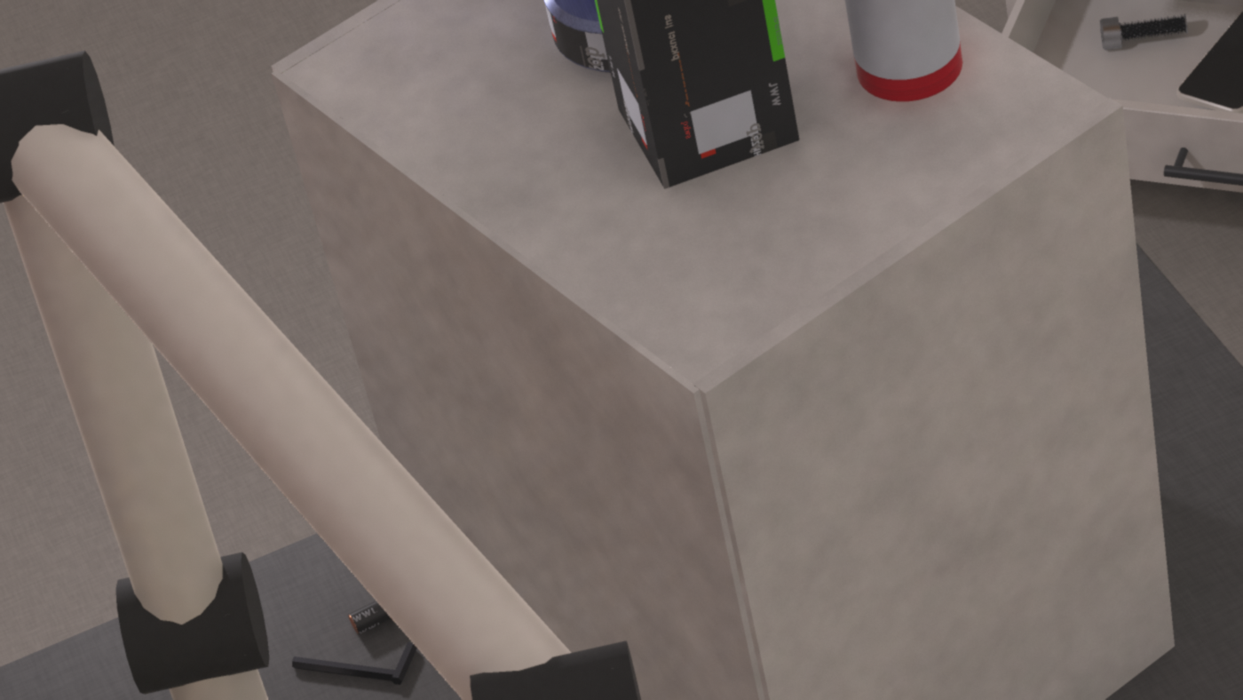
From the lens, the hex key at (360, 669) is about 7.4 feet away.
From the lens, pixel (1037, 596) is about 6.7 feet away.
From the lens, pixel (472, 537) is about 7.1 feet away.
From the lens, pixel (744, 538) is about 6.1 feet away.
